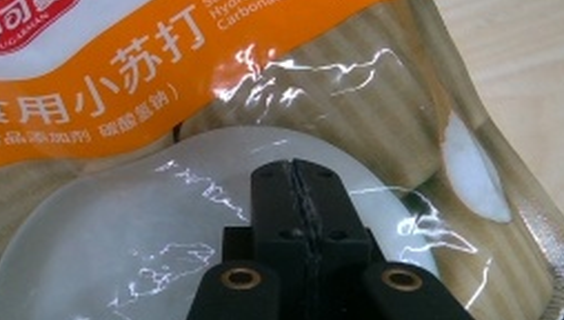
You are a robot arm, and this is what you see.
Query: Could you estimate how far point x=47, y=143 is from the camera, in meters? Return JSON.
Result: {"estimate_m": 0.128}
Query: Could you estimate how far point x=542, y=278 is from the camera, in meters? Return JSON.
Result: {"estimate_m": 0.127}
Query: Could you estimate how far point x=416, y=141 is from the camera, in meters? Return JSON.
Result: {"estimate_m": 0.132}
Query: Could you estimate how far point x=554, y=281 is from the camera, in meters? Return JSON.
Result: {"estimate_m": 0.131}
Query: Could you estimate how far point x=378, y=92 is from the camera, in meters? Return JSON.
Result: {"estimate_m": 0.137}
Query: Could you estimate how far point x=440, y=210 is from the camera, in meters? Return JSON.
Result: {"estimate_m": 0.116}
